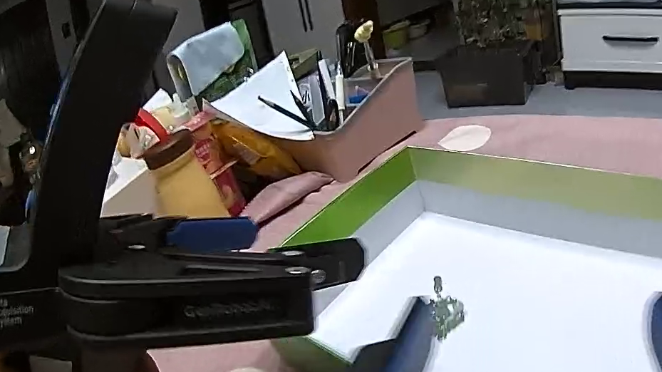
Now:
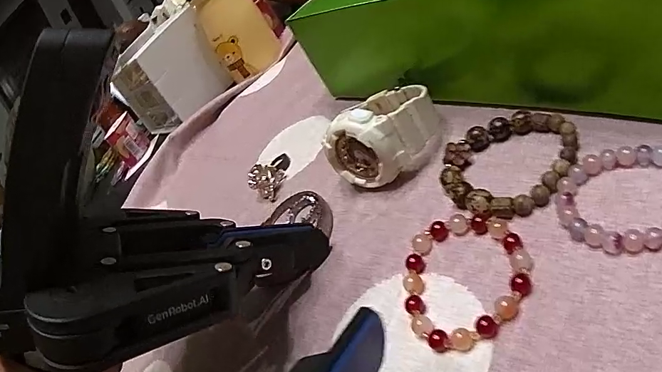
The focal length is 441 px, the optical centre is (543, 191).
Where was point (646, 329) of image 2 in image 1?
out of view
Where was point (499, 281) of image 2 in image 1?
out of view
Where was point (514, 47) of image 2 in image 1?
out of view
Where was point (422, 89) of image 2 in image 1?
out of view
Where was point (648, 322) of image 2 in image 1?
out of view
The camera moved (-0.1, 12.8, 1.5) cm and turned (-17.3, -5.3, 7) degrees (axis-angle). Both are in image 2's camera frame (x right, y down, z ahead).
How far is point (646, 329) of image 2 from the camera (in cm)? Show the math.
In image 1: out of view, so can't triangulate
Depth ≈ 14.0 cm
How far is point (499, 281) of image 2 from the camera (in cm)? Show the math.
In image 1: out of view, so can't triangulate
Depth ≈ 16.6 cm
